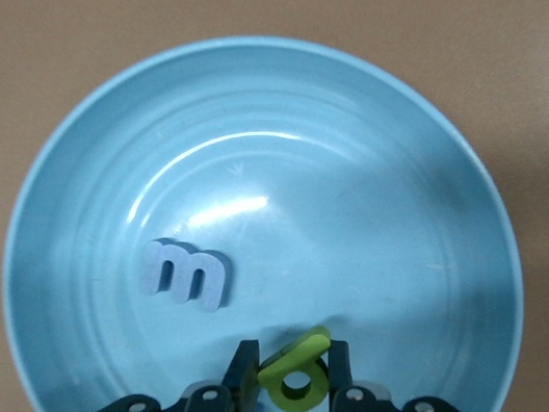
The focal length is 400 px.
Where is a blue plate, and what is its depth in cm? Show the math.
Pixel: (280, 155)
Edge pixels: (9, 236), (511, 230)
Apparent span = √((511 − 9)² + (236 − 230)²) = 502 px
True span ≈ 19.0 cm
Distance from the camera = focal length × true span / apparent span = 400 × 19.0 / 502 = 15.1 cm
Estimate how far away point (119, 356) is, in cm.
18.2
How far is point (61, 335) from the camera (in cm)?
17.5
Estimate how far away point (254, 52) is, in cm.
14.4
